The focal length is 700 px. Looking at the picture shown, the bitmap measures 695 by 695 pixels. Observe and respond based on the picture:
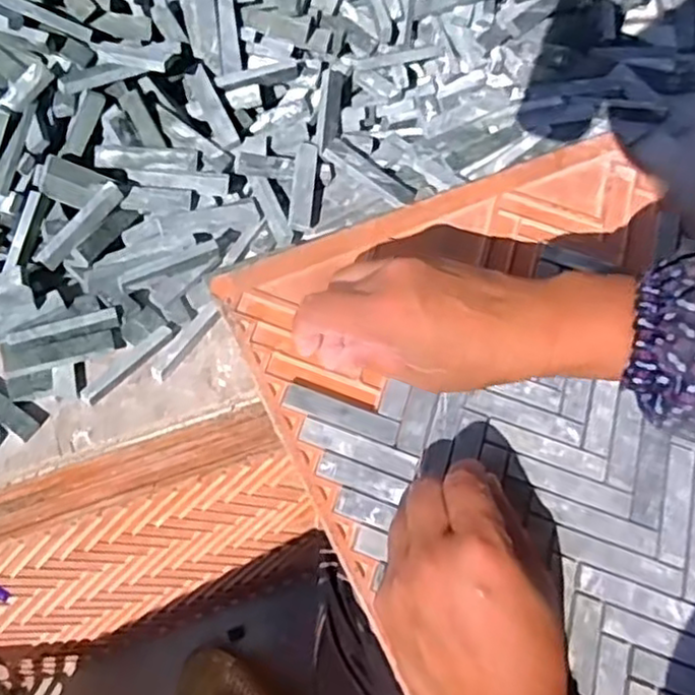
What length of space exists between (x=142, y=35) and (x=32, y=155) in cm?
10.6

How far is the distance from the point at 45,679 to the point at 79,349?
50.4 centimetres

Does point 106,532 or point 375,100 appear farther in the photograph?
point 106,532

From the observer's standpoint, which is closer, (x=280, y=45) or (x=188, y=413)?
(x=188, y=413)

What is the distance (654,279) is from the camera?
33.5cm

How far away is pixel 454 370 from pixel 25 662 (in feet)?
1.887

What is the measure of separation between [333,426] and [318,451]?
1.6 centimetres

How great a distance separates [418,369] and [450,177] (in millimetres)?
181

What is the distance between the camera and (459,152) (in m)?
0.482

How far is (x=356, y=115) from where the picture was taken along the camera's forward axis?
47.3 cm

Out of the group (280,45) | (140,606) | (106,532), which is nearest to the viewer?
(280,45)

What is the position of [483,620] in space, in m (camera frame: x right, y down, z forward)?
(0.054, 0.113, 0.312)

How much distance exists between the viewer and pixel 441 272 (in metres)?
0.343

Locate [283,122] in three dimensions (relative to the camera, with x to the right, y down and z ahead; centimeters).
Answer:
(-4.3, -15.0, 45.6)

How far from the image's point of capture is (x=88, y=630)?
670 mm

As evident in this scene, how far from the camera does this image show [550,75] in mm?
507

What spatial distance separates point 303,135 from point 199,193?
3.16 inches

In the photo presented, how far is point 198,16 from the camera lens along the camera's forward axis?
42.8cm

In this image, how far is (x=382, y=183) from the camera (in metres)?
0.451

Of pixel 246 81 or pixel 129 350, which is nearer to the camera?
pixel 129 350

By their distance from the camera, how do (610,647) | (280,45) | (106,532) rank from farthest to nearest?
(106,532), (280,45), (610,647)

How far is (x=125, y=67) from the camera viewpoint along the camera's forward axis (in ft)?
1.312

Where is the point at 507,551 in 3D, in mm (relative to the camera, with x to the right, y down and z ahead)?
(65, 86, 317)
